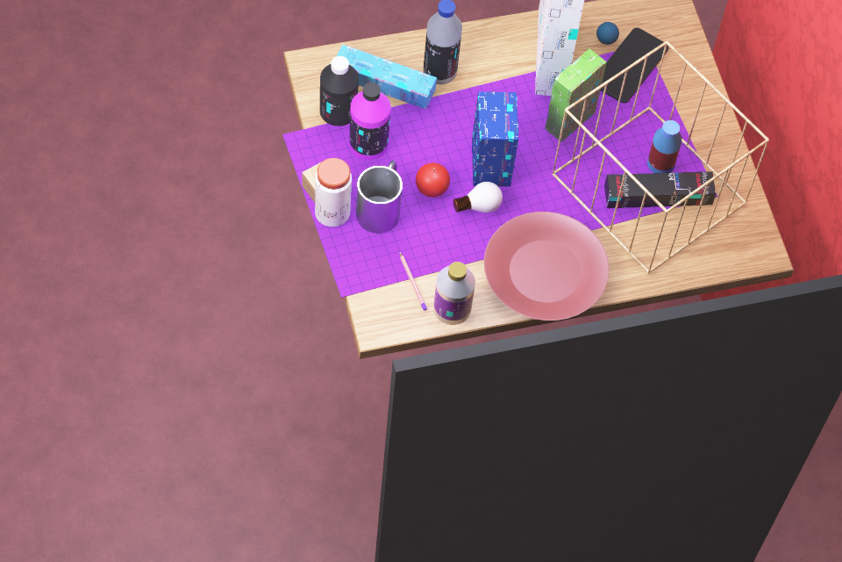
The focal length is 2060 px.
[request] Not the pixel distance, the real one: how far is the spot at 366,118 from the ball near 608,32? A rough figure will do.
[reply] about 52 cm
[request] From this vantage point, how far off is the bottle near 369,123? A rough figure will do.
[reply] about 352 cm
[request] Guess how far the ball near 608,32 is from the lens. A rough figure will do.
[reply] about 374 cm
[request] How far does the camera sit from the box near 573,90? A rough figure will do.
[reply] about 353 cm
